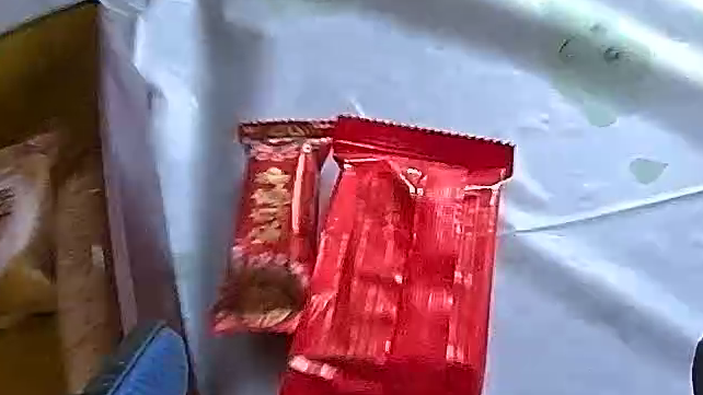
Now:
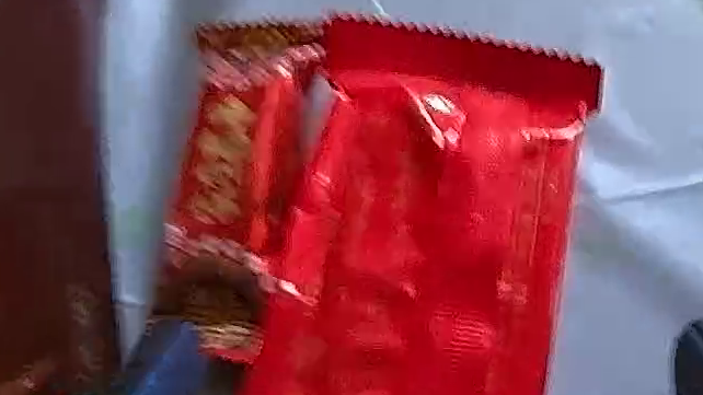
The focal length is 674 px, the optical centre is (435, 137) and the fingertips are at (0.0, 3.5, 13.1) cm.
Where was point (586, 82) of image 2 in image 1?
[504, 156]
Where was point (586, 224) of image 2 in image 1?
[506, 245]
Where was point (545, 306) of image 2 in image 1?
[484, 288]
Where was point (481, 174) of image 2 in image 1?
[439, 211]
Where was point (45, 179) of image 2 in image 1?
[128, 225]
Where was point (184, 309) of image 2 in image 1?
[240, 302]
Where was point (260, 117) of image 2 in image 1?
[292, 179]
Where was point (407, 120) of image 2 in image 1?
[391, 181]
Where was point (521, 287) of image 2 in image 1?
[469, 275]
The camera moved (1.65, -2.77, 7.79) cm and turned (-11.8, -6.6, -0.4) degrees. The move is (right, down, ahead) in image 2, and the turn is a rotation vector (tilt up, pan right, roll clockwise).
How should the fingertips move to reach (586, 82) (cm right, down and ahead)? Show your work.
In image 1: (504, 156)
Lens distortion: small
Corrected for the turn = (504, 156) rotated by (11.8, 6.6, 0.4) degrees = (586, 16)
Parallax in y = 16 − 82 = -66 px
Pixels from centre = 16 − 137 = -121 px
Depth = (focal length × move down − pixels from centre × move ahead) ÷ parallax = (674 × (-2.77) − (-121) × 7.79) ÷ (-66) = (-1866.98 − (-942.59)) ÷ (-66) = -924.39 ÷ (-66) = 14.0 cm
Right of the camera = (x − centre x) × depth ÷ focal length = (586 − 435) × 14.0 ÷ 674 = 3.1 cm
Down from the camera = (y − centre y) × depth ÷ focal length = (82 − 137) × 14.0 ÷ 674 = -1.1 cm
Offset = (right, down, depth) − fingertips = (3.1, -1.1, 14.0) − (0.0, 3.5, 13.1) = (3.1, -4.6, 0.9) cm
Between the fingers? no
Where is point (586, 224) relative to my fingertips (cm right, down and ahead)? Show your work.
In image 1: (506, 245)
Lens distortion: small
Corrected for the turn = (506, 245) rotated by (11.8, 6.6, 0.4) degrees = (584, 107)
Parallax in y = 107 − 224 = -117 px
Pixels from centre = 107 − 137 = -30 px
Depth = (focal length × move down − pixels from centre × move ahead) ÷ parallax = (674 × (-2.77) − (-30) × 7.79) ÷ (-117) = (-1866.98 − (-233.7)) ÷ (-117) = -1633.28 ÷ (-117) = 14.0 cm
Right of the camera = (x − centre x) × depth ÷ focal length = (586 − 435) × 14.0 ÷ 674 = 3.1 cm
Down from the camera = (y − centre y) × depth ÷ focal length = (224 − 137) × 14.0 ÷ 674 = 1.8 cm
Offset = (right, down, depth) − fingertips = (3.1, 1.8, 14.0) − (0.0, 3.5, 13.1) = (3.1, -1.7, 0.9) cm
Between the fingers? maybe
